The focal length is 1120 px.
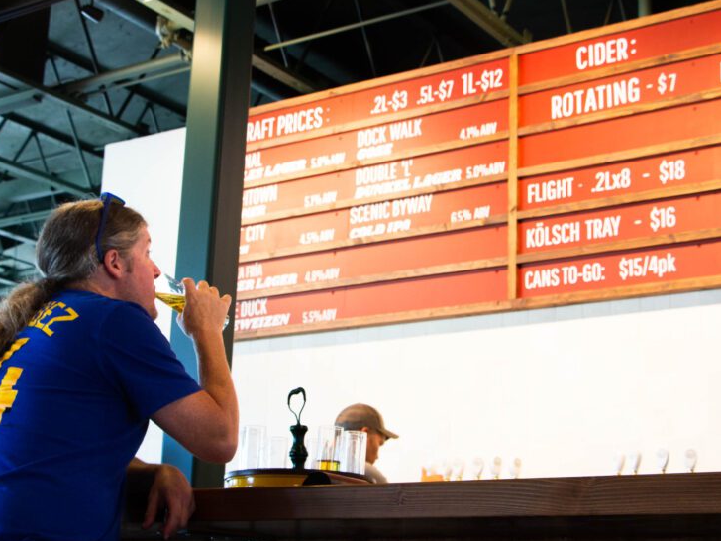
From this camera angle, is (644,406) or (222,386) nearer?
(222,386)

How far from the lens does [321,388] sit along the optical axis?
602 centimetres

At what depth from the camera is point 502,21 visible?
6.67 metres

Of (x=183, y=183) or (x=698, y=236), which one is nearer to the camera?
(x=183, y=183)

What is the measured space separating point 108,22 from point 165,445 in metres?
5.98

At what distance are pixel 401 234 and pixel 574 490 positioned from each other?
12.8 feet

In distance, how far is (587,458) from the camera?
5071 mm

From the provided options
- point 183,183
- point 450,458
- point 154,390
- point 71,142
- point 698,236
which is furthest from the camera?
point 71,142

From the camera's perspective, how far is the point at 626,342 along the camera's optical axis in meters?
5.09

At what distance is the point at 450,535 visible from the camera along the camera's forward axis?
234cm

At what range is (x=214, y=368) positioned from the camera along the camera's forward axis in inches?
91.4

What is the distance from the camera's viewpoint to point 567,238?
505 cm

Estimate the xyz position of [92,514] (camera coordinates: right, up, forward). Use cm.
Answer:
(-49, -45, 206)

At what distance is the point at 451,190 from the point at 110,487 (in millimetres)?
3627

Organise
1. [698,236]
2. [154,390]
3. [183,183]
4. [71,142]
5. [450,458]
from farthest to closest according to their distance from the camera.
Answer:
[71,142] > [450,458] > [698,236] > [183,183] > [154,390]

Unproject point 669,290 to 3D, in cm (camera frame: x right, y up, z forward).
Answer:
(130, -9, 473)

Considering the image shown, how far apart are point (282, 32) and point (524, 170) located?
10.7 ft

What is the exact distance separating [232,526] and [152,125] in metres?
8.20

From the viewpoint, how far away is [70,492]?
204cm

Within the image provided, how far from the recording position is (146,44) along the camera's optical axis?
8.88 meters

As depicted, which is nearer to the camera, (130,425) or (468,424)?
(130,425)

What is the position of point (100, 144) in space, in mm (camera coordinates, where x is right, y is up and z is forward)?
(-2533, 1230, 10878)

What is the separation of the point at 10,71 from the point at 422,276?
386 cm
